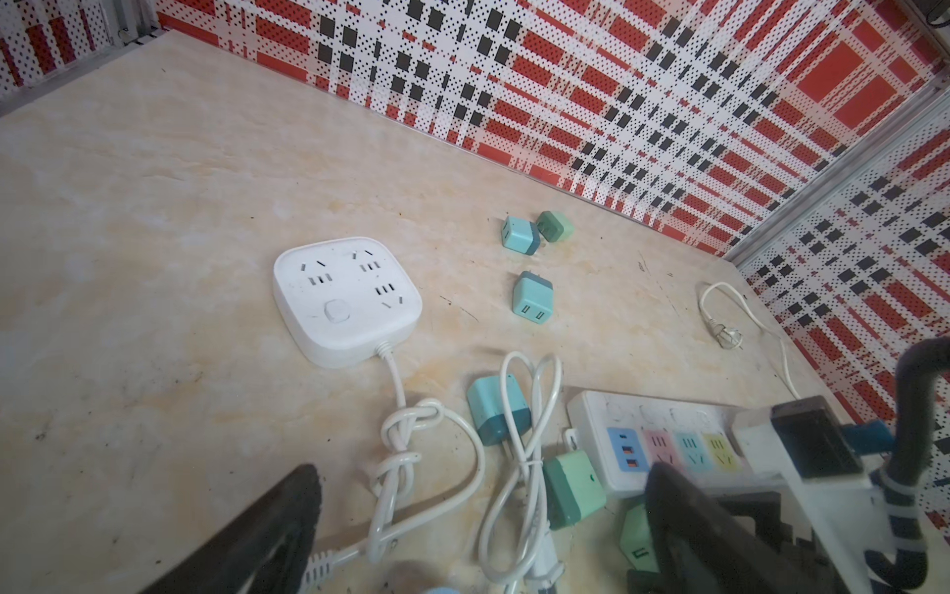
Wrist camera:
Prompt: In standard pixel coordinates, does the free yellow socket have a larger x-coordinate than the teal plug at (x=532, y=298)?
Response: yes

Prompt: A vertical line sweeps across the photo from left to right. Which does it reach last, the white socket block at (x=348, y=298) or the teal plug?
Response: the teal plug

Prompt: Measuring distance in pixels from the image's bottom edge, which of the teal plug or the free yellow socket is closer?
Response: the free yellow socket

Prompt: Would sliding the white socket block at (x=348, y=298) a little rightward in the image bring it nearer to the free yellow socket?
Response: yes

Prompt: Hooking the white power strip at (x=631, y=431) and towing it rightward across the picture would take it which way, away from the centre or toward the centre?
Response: away from the centre

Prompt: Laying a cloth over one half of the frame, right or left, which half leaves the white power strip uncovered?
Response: left

